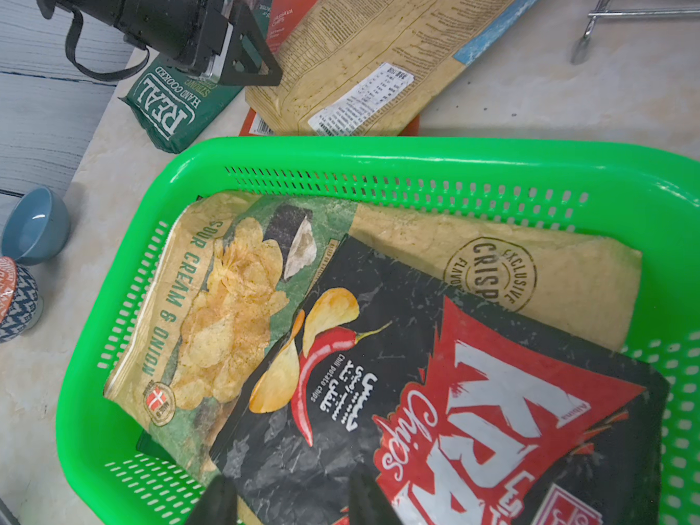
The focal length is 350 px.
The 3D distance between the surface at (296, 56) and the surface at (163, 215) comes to 211 millimeters.
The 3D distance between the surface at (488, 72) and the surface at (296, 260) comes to 233 millimeters.
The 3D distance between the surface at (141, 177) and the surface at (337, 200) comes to 347 millimeters.
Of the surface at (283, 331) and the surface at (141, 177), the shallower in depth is the surface at (283, 331).
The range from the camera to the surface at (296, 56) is 372 millimeters.
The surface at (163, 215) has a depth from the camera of 285 millimeters.
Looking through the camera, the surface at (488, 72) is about 335 millimeters away.
